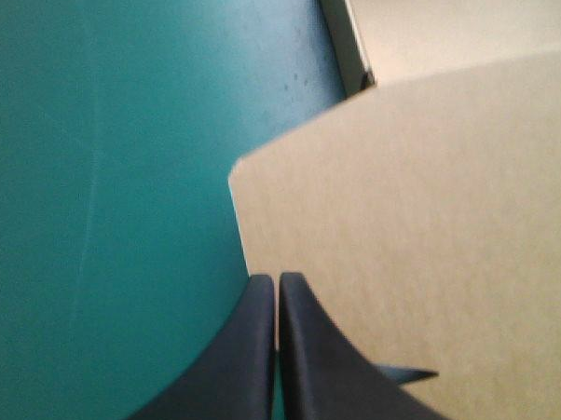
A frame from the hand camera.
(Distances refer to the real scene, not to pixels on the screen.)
the spot at (297,98) to the spot at (365,14) straight line ... 9 cm
the spot at (399,13) observed depth ... 36 cm
lens-to-spot at (375,415) distance ... 6 cm
measured depth of the spot at (297,98) ... 34 cm
the spot at (200,56) camera distance ... 36 cm
the spot at (342,92) observed depth ... 34 cm
